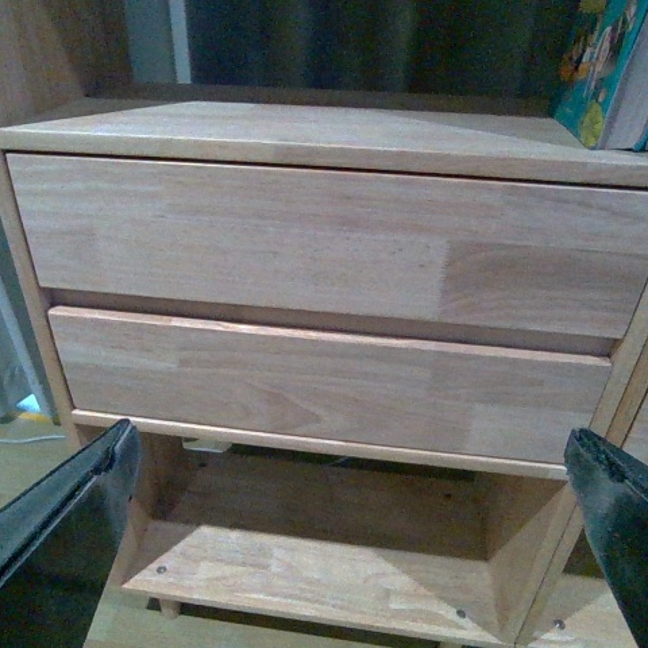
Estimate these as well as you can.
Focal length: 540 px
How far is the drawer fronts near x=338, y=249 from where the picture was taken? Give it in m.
0.455 meters
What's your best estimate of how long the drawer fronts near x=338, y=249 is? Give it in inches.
21.1 inches
